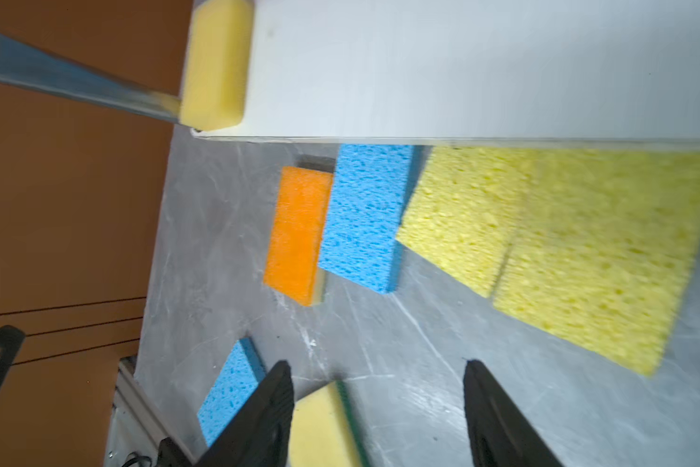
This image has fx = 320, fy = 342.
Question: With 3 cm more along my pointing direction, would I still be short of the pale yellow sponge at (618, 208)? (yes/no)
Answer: Yes.

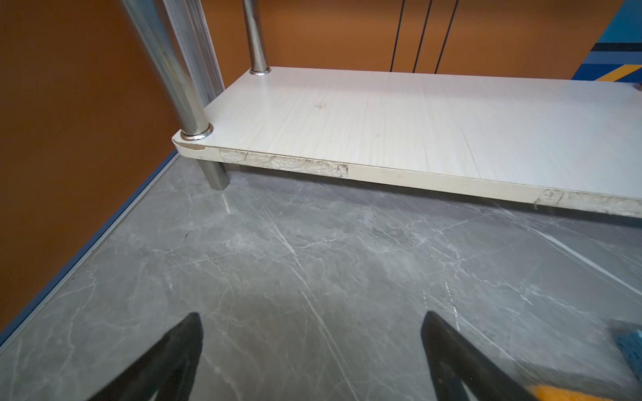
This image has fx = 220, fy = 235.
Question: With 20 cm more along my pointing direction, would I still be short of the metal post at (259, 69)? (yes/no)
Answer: Yes.

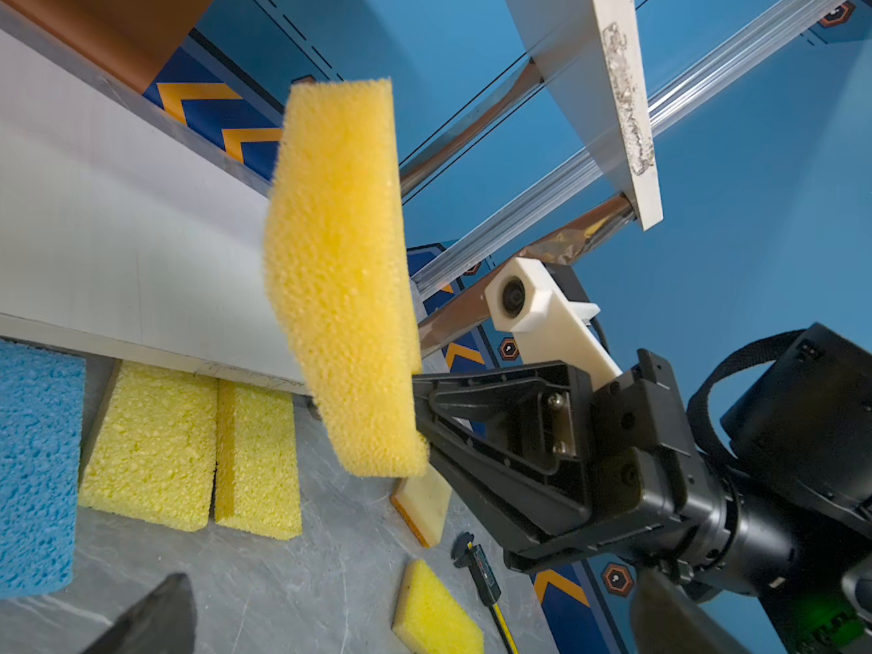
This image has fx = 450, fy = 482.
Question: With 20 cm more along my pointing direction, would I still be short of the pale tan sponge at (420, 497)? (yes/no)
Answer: Yes.

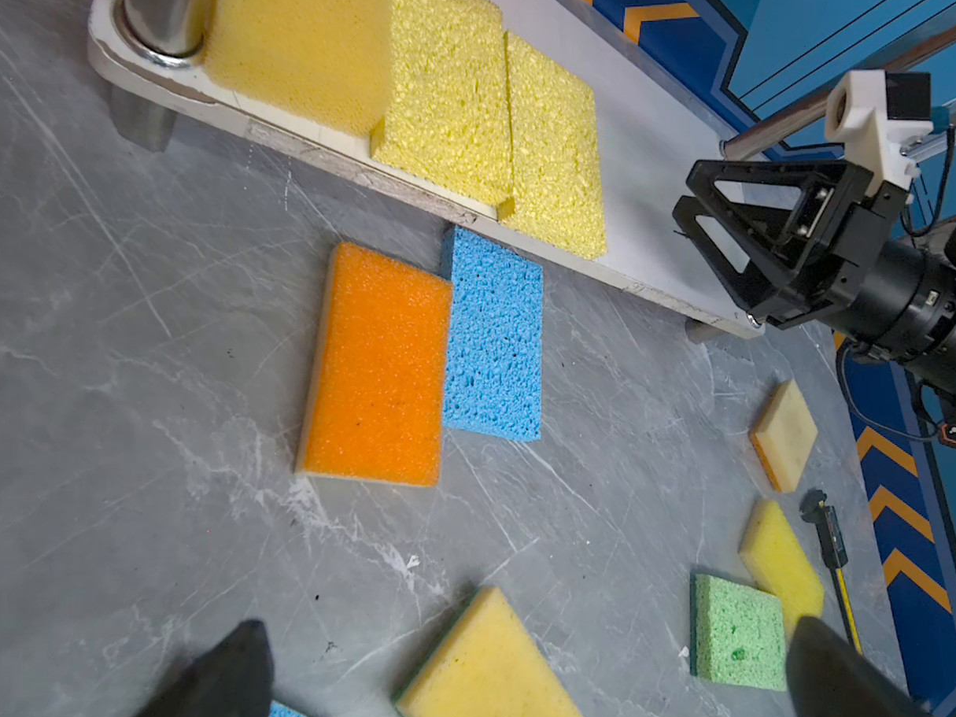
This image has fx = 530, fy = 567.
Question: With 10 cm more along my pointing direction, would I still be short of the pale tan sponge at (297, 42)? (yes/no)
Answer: Yes.

